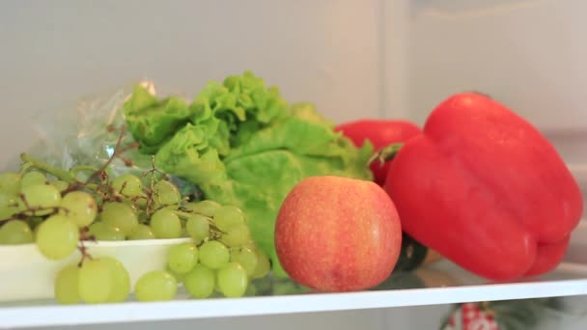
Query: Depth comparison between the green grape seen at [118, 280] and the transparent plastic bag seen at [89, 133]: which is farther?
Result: the transparent plastic bag
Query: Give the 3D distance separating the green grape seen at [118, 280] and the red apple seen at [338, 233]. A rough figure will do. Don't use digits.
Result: thirteen centimetres
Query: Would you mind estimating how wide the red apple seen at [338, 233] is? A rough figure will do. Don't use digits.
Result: seven centimetres
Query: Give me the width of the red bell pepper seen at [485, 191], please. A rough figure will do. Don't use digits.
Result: eleven centimetres
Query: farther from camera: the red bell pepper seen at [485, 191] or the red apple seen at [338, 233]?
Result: the red bell pepper
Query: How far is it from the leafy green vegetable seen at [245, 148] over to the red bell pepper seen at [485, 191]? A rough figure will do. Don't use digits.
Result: sixteen centimetres
